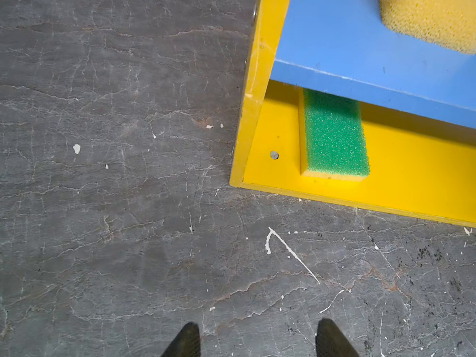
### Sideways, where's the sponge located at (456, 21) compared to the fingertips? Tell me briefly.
From here, 4.7 inches to the right.

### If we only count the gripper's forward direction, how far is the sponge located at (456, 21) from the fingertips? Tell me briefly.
4.4 inches from the fingertips.

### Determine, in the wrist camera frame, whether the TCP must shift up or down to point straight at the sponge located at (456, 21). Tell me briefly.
I'd say up.

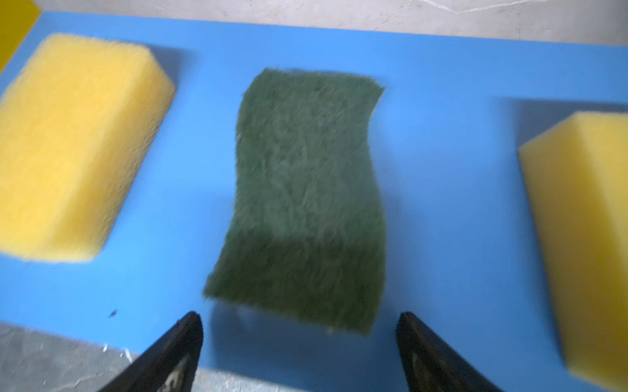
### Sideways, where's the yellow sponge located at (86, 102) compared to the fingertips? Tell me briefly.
From here, 4.3 inches to the left.

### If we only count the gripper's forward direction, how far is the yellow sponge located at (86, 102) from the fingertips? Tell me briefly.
2.4 inches from the fingertips.

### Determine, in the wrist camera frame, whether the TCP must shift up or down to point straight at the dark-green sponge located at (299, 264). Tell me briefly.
I'd say up.

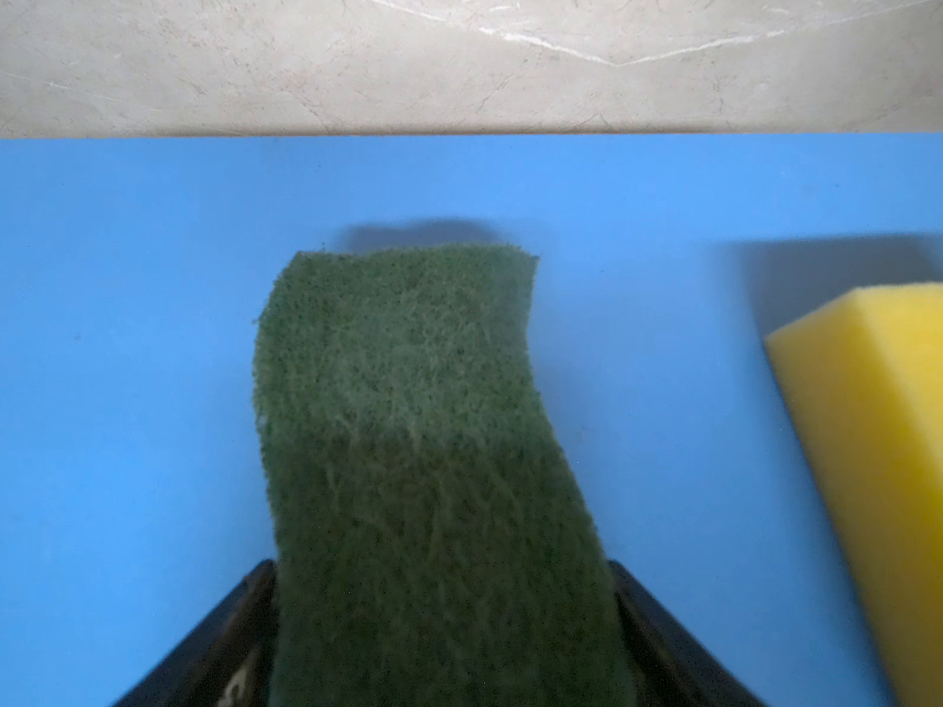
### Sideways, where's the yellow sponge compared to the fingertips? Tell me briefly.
From here, 4.2 inches to the right.

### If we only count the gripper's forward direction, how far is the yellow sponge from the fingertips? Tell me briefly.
0.6 inches from the fingertips.

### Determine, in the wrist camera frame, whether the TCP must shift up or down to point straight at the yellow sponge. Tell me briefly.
I'd say up.

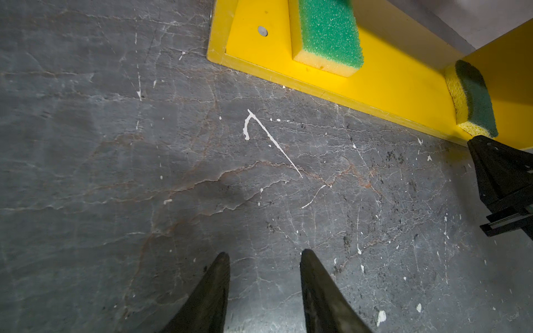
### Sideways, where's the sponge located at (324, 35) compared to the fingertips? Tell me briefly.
From here, 2.2 inches to the right.

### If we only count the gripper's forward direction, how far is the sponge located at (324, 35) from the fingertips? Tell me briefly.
5.2 inches from the fingertips.

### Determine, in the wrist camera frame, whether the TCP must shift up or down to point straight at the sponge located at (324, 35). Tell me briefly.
I'd say up.

